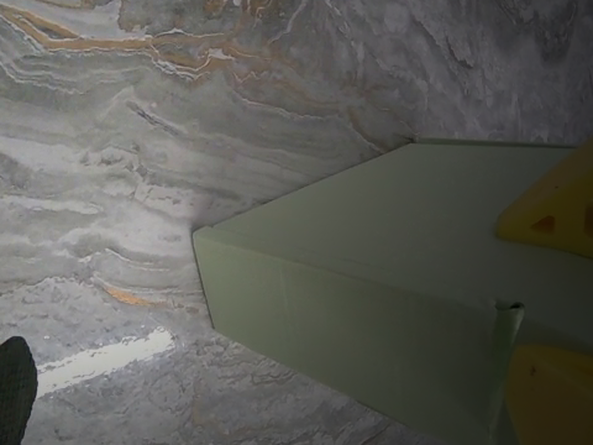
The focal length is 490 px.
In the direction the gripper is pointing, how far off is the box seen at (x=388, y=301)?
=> 2.3 centimetres forward.
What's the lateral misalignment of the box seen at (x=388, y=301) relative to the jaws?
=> Probably 2.9 centimetres to the right.
